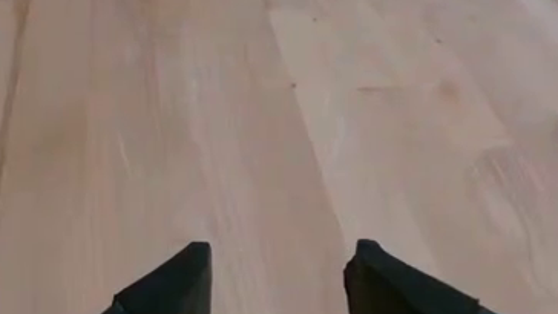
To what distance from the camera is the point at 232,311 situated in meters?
0.239

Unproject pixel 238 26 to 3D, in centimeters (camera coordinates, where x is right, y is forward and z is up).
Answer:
(-3.3, 39.2, 10.2)

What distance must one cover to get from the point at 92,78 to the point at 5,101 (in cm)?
5.8

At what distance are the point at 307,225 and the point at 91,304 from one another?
0.121 m

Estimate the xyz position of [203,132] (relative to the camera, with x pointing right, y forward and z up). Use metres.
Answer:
(-0.049, 0.314, 0.015)

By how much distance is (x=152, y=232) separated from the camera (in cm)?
26.2

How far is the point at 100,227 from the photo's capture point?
259mm

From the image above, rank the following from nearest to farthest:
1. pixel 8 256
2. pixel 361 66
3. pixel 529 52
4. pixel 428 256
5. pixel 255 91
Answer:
pixel 8 256 < pixel 428 256 < pixel 255 91 < pixel 361 66 < pixel 529 52

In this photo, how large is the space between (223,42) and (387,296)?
1.047 ft

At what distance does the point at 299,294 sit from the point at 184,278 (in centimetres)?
17.8

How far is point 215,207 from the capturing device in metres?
0.278

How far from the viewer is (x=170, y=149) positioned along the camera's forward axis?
0.301 meters

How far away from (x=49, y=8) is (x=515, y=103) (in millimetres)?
357

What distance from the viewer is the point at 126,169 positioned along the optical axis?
287 mm

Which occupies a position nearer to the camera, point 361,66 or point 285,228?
point 285,228

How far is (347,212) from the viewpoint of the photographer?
0.289m

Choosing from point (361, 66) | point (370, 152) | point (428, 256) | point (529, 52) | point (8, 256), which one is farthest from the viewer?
point (529, 52)

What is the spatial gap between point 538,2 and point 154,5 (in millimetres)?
344

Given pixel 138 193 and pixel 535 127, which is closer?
pixel 138 193

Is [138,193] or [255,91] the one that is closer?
[138,193]

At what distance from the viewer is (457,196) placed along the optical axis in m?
0.308

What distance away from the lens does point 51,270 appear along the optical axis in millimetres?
239

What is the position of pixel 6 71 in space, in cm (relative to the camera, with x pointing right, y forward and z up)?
(-18.6, 32.6, 5.9)
